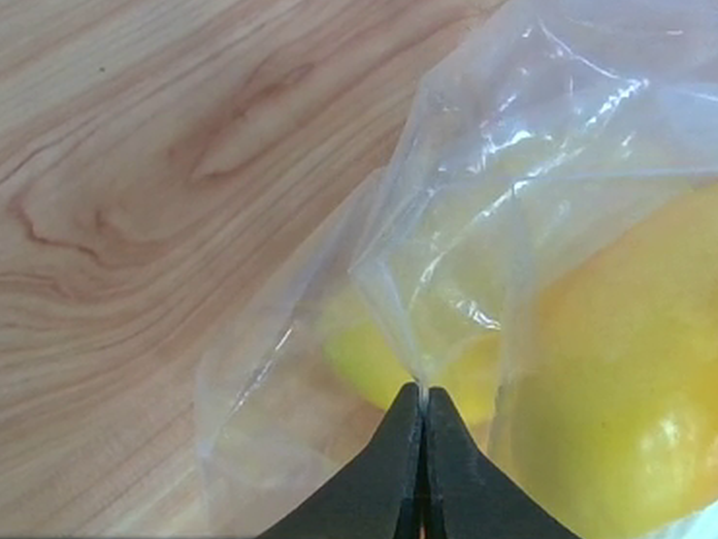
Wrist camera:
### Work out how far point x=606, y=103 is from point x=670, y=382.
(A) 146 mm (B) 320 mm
(A) 146 mm

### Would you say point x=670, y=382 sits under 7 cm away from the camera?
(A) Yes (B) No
(B) No

